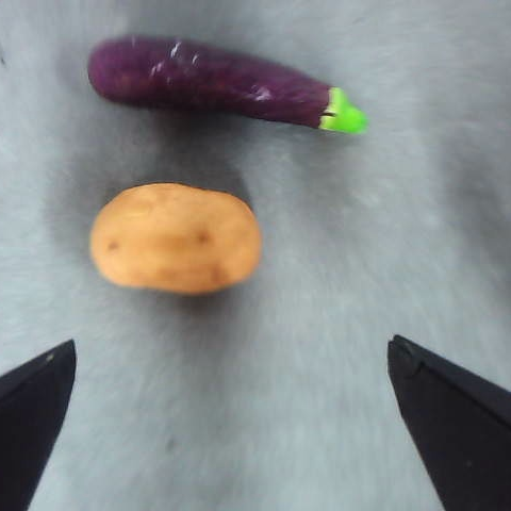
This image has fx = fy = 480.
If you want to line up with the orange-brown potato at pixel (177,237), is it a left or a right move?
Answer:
Going by the photo, left.
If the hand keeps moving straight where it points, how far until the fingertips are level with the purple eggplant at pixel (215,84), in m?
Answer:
0.195 m more.
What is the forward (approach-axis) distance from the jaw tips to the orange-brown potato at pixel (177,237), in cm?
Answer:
Still 12.6 cm.
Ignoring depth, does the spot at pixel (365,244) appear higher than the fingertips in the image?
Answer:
Yes.
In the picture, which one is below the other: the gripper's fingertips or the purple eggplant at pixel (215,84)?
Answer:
In the picture, the gripper's fingertips are below the purple eggplant at pixel (215,84).
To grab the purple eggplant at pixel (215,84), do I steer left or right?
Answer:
Hmm, left.
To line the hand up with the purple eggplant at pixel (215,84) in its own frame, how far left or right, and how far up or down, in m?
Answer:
Move the gripper 0.010 m left and 0.066 m up.
